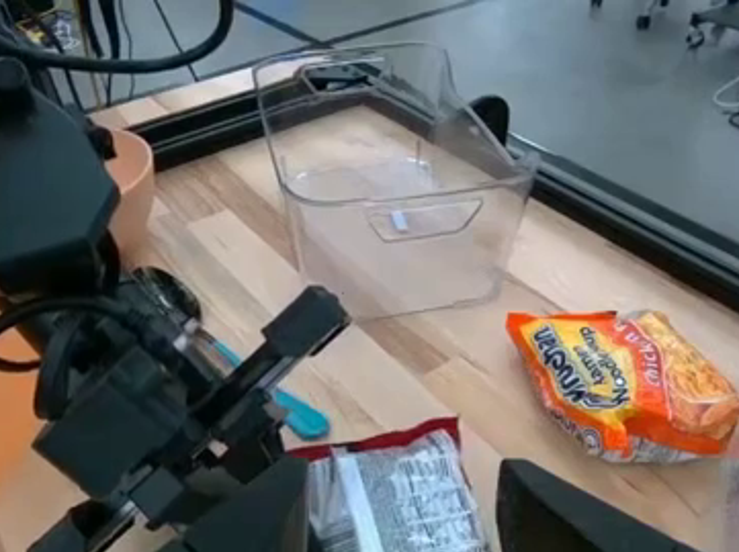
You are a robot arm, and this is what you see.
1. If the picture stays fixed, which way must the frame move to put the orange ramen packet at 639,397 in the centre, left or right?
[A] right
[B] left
A
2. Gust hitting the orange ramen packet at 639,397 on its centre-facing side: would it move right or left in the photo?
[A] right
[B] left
A
